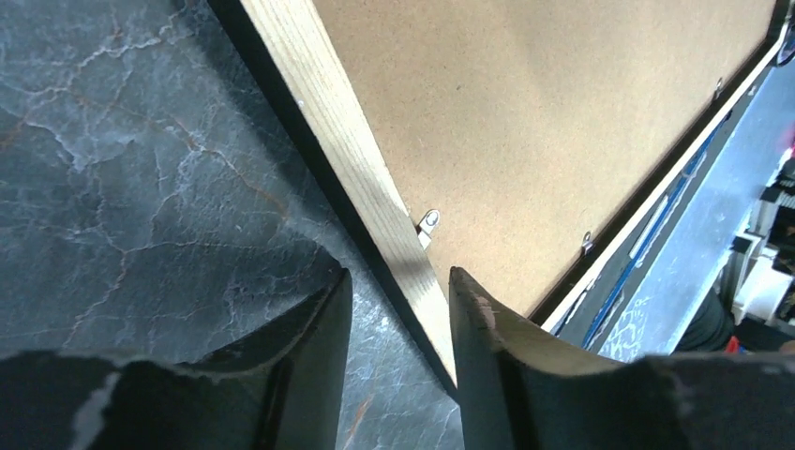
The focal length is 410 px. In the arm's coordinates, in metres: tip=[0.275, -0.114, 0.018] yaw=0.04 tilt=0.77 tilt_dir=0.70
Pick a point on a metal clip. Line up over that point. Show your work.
Metal clip: pixel (428, 222)
Spot straight below the gripper: (398, 276)
Gap right in the picture ≈ 0.018 m
Gap up in the picture ≈ 0.015 m
Picture right, in the arm's axes = (cos(yaw), sin(yaw)) = (cos(0.04), sin(0.04)) = (0.999, 0.040)
Picture up, in the arm's axes = (-sin(yaw), cos(yaw)) = (-0.040, 0.999)
Move = gap right × picture right + gap up × picture up = 0.018 × (0.999, 0.040) + 0.015 × (-0.040, 0.999) = (0.017, 0.016) m
New position = tip + move = (0.275, -0.114) + (0.017, 0.016) = (0.292, -0.098) m
Distance to move = √(0.017² + 0.016²) = 0.023 m
Lined up before moving (within 0.02 m)? 0.023 ≥ 0.02, so no
